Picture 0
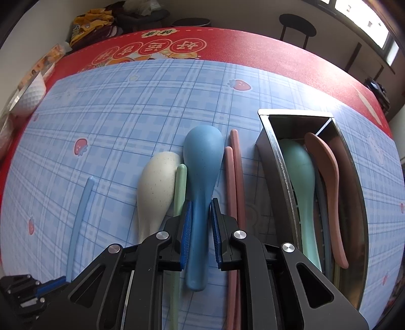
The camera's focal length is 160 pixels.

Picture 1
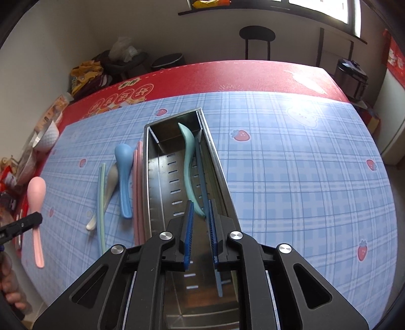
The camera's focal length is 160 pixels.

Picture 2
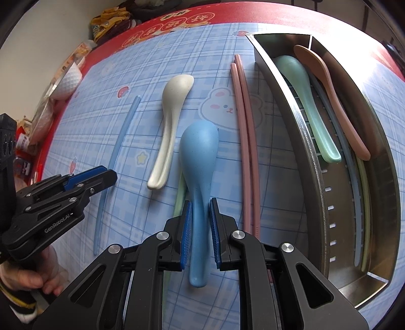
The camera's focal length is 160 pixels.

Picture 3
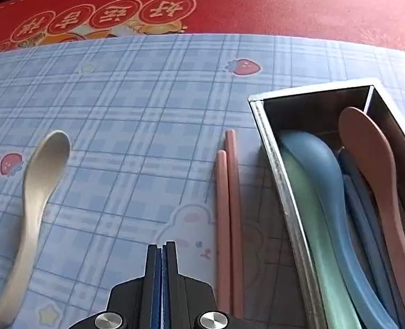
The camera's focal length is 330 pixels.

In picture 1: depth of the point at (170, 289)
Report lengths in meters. It's roughly 0.144 m from the lens.
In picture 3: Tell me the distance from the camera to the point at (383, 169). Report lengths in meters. Roughly 0.179 m.
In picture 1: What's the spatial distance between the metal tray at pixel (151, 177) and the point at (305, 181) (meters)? Somewhere around 0.209 m.
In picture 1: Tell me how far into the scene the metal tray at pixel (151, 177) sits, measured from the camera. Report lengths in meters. It's 0.198 m away.
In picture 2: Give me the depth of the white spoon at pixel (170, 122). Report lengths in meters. The depth is 0.154 m.
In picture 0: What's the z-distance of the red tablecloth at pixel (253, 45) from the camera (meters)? The camera is 0.236 m from the red tablecloth at pixel (253, 45).
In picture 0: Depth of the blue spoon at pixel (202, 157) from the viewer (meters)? Looks like 0.122 m.
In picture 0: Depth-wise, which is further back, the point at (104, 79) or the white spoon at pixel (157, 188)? The farther one is the point at (104, 79).
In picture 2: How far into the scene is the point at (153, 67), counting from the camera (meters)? The camera is 0.212 m from the point at (153, 67).
